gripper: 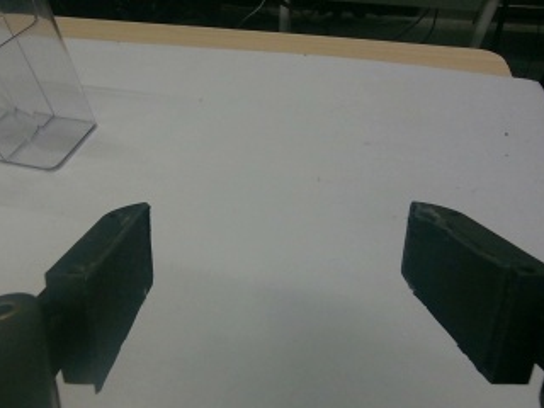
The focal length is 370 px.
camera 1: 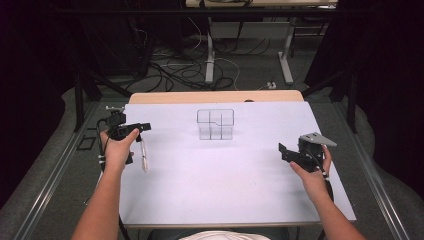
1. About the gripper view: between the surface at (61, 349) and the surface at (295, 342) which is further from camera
The surface at (295, 342).
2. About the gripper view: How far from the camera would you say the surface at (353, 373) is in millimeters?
163 mm.
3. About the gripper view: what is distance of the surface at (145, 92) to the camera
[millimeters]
310 mm.
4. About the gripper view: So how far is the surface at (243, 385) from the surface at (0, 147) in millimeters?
238 mm.
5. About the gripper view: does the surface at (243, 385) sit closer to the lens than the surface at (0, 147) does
Yes.
